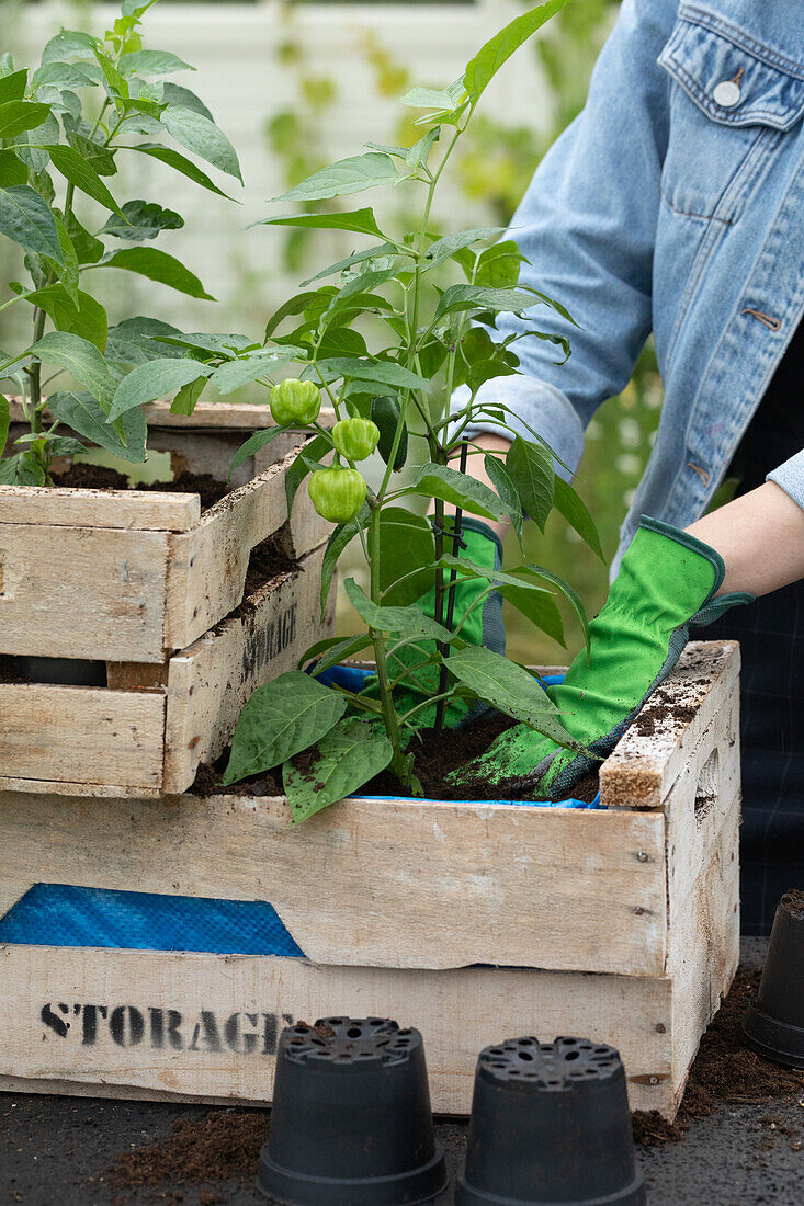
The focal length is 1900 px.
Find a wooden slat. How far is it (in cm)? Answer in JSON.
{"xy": [239, 667], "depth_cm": 130.3}
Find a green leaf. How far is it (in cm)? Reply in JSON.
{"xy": [508, 690], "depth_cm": 120.0}
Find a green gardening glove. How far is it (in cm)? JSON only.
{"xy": [614, 661], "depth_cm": 133.0}
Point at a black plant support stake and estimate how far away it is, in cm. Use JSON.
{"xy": [451, 602], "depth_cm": 133.6}
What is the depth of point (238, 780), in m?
1.230
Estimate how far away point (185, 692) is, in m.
1.191
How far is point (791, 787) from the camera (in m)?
1.646
